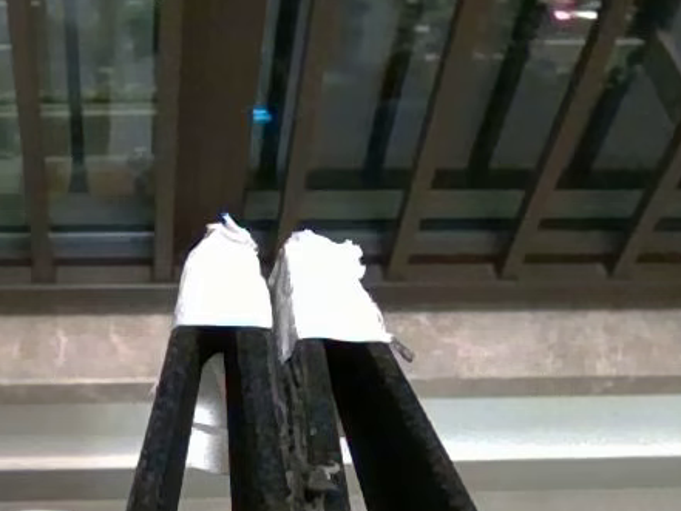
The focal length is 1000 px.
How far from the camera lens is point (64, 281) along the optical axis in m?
1.04

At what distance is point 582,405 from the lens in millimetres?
1201

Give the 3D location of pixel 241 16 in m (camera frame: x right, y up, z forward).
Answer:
(-0.084, 0.200, 0.840)

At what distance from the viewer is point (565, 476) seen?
4.246 ft

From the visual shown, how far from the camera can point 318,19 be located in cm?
84.5

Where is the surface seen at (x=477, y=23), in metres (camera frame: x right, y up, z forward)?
(0.110, 0.193, 0.870)

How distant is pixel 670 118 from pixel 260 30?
0.41m

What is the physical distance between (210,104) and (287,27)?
96 mm

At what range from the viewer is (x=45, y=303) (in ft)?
3.42

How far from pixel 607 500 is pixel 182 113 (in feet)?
2.51

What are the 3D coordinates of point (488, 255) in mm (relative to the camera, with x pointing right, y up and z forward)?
(156, 1, 1128)

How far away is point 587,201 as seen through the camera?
1089 millimetres

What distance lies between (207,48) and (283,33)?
0.07 metres

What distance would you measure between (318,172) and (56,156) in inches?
10.23

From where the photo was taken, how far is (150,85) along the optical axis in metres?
0.93

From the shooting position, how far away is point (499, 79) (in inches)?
37.56

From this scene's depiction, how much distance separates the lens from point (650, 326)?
3.820 feet
